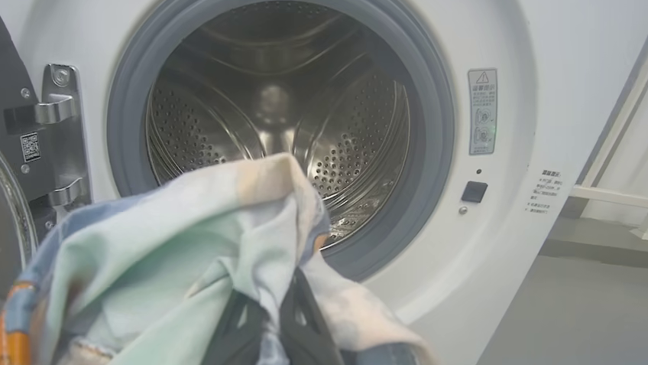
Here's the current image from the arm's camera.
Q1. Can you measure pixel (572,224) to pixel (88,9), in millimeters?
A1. Approximately 1673 millimetres.

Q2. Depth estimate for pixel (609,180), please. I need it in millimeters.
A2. Approximately 1461 millimetres.

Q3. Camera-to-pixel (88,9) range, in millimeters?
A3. Approximately 276 millimetres.

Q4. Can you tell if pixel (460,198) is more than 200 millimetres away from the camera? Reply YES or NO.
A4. YES.

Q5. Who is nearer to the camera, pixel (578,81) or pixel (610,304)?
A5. Pixel (578,81).

